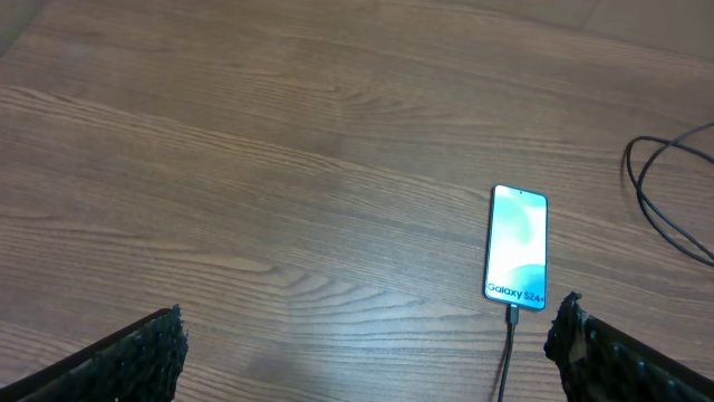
Hey, is the phone located at (517,249) within 20 centimeters of your fingertips right now? no
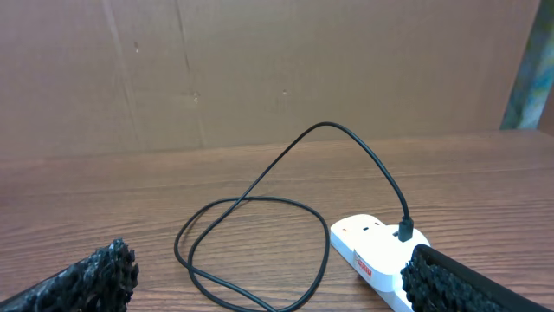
Hey, is the white adaptor located at (366,243) within 8 centimeters of your fingertips right now? no
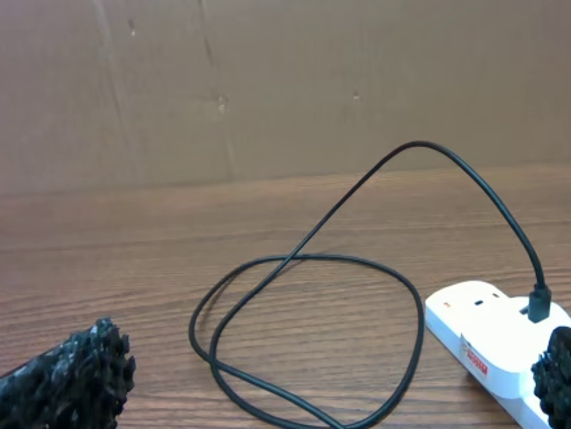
Hey, is the white adaptor located at (479,323) within 8 centimeters of your fingertips right now? no
